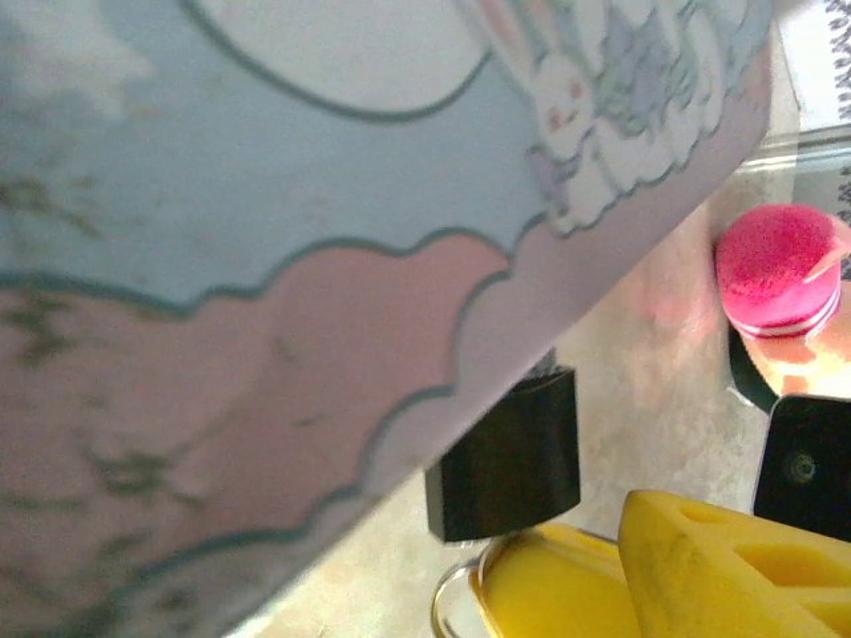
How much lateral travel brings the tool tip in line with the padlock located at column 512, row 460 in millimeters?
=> 17 millimetres right
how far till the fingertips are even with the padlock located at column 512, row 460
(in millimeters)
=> 7 millimetres
